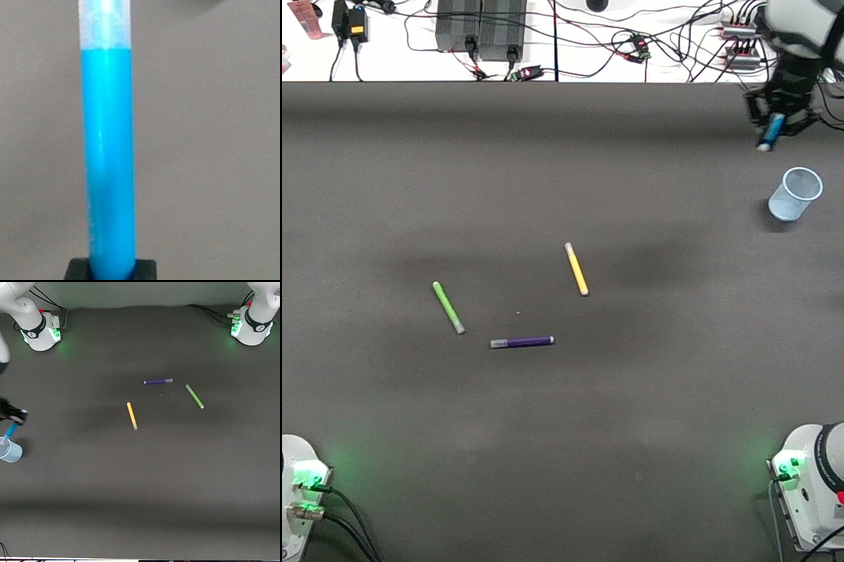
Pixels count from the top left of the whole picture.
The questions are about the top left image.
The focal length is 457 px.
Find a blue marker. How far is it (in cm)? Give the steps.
Pixel: (107, 166)
Edges: (83, 133), (133, 132)
Size in the image = sqrt((133 - 83)^2 + (133 - 132)^2) = 50 px
Actual size ≈ 1.5 cm
Distance = focal length * actual size / size in the image = 457 * 1.5 / 50 = 13.7 cm
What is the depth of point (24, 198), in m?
0.480
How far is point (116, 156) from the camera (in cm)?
13.6
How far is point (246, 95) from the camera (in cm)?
46.3
